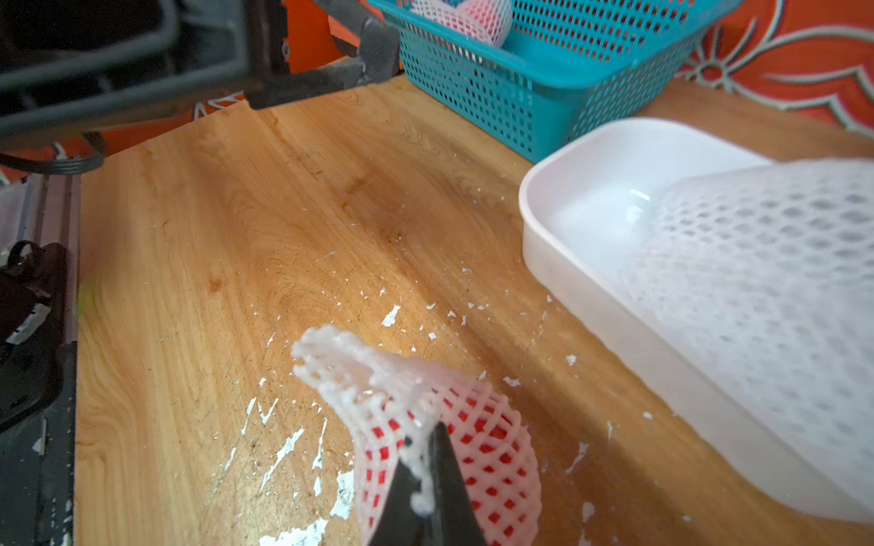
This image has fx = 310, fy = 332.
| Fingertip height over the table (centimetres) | 11.4 |
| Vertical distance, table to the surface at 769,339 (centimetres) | 6.6 |
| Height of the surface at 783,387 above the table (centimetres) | 6.1 |
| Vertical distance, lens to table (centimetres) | 22.0 |
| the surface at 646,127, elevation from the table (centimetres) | 6.3 |
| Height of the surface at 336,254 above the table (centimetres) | 0.0 |
